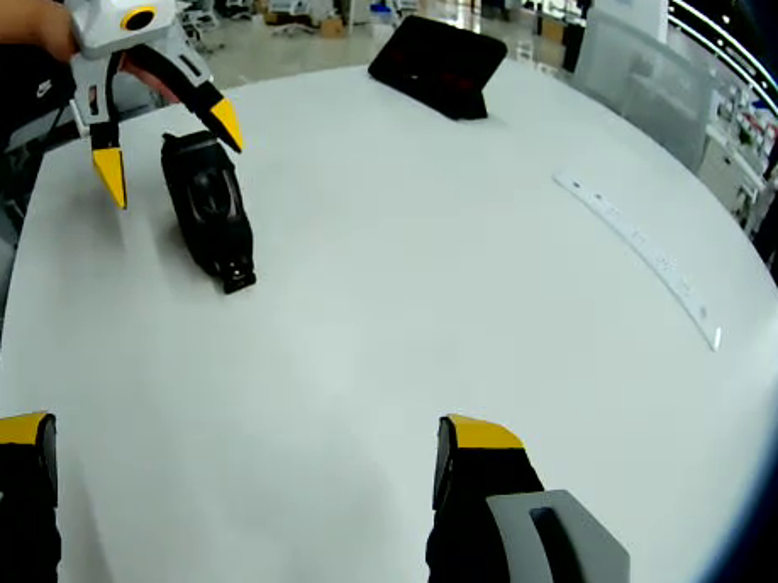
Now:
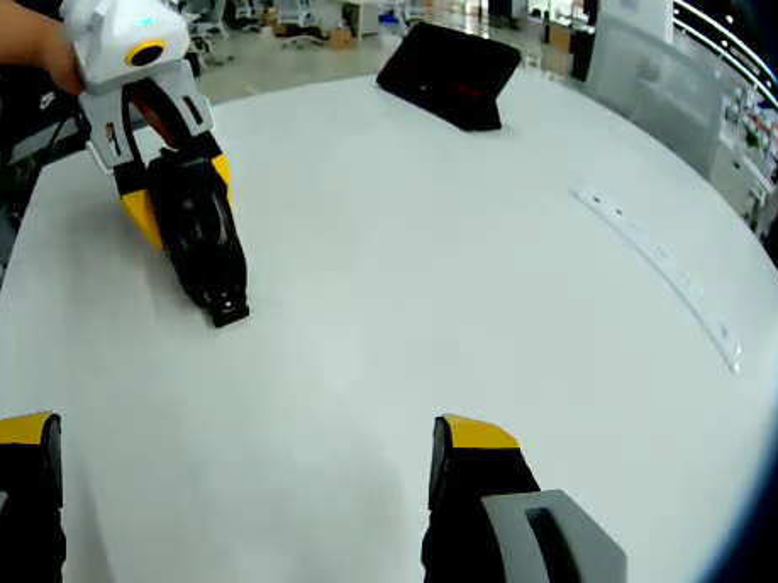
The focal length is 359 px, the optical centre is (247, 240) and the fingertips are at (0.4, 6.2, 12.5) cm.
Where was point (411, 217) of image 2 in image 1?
[402, 198]
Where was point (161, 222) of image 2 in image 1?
[173, 197]
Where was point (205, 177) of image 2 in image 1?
[216, 159]
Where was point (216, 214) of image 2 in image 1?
[227, 190]
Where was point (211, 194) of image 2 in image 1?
[222, 171]
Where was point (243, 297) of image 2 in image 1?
[250, 266]
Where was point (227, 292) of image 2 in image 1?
[235, 262]
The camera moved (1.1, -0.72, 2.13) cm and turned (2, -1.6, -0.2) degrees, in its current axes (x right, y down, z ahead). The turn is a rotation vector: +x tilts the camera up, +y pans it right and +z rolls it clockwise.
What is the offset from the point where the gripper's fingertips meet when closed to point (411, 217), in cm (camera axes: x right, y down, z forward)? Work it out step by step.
In image 1: (402, 198)
Lens distortion: small
Corrected for the turn = (402, 198) rotated by (-2, 1.6, 0.2) degrees = (414, 211)
Shift in y = 211 - 217 = -6 px, too small to triangulate
Depth ≈ 27.7 cm
Right of the camera ≈ 13.7 cm
Down from the camera ≈ -1.9 cm
Offset = (right, down, depth) - fingertips = (13.7, -1.9, 27.7) - (0.4, 6.2, 12.5) = (13.3, -8.1, 15.2) cm
Between the fingers? no
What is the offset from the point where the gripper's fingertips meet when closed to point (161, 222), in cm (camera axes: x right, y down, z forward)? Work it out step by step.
In image 1: (173, 197)
Lens distortion: small
Corrected for the turn = (173, 197) rotated by (-2, 1.6, 0.2) degrees = (184, 210)
Shift in x = 184 - 161 = 23 px
Pixels from centre = 184 - 247 = -63 px
Depth = (focal length · move right - pixels from centre · move ahead) / shift = (359 · 1.1 - (-63) · 2.13) / 23 = (394.9 - (-134.19)) / 23 = 529.09 / 23 = 23.0 cm
Right of the camera = (x - centre x) · depth / focal length = (161 - 247) · 23.0 / 359 = -5.5 cm
Down from the camera = (y - centre y) · depth / focal length = (222 - 240) · 23.0 / 359 = -1.2 cm
Offset = (right, down, depth) - fingertips = (-5.5, -1.2, 23.0) - (0.4, 6.2, 12.5) = (-5.9, -7.4, 10.5) cm
Between the fingers? no
